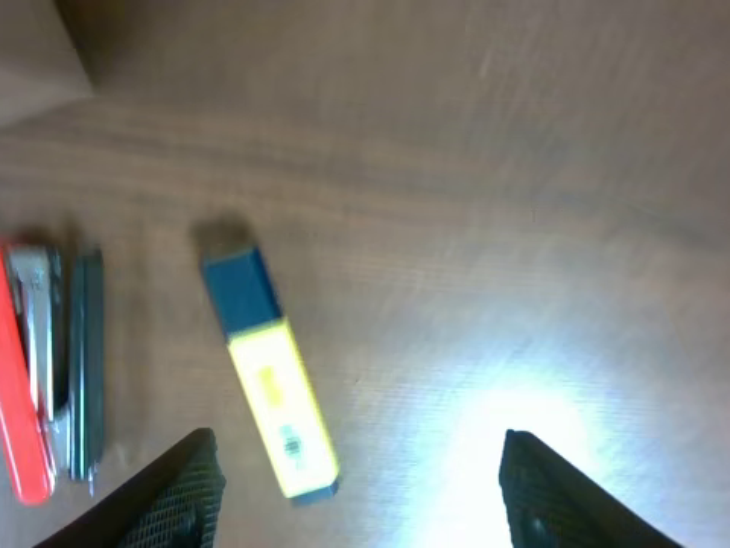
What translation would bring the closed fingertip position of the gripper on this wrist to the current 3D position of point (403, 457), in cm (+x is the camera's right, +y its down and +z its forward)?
(1.9, 5.1, 13.6)

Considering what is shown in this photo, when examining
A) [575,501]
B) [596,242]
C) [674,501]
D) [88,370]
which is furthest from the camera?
[674,501]

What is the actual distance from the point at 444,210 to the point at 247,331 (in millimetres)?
95

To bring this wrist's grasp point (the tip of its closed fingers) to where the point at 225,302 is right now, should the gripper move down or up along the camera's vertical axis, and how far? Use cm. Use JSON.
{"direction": "up", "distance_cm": 2.4}

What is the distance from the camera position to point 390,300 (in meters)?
0.215

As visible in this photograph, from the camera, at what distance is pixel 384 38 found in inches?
7.65

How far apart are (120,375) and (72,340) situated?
27mm

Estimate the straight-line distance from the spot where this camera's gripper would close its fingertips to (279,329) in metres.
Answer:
0.107

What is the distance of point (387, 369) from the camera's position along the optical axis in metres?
0.221

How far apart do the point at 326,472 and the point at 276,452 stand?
0.078 feet

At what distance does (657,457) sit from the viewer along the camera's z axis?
24.6cm

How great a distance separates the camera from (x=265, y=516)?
0.229m

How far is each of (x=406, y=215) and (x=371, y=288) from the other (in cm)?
3.5

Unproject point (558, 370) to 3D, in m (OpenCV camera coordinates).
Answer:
(0.091, 0.045, 0.230)

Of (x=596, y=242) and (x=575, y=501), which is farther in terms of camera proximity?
(x=596, y=242)

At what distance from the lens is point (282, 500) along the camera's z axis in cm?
22.8

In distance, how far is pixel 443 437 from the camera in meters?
0.231

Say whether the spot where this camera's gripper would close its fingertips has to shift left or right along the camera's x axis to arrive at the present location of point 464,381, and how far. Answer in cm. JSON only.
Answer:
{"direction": "right", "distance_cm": 4.6}

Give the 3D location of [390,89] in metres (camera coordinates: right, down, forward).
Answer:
(0.010, -0.074, 0.198)

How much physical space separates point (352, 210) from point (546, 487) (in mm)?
149

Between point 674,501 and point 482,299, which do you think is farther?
point 674,501

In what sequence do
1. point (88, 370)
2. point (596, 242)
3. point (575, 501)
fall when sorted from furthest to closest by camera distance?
point (596, 242) → point (88, 370) → point (575, 501)

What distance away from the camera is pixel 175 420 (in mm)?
215

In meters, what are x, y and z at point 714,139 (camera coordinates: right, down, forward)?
(0.155, -0.060, 0.217)

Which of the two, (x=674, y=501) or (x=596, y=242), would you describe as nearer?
(x=596, y=242)

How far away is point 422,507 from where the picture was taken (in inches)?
9.32

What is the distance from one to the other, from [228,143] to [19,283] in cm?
9.5
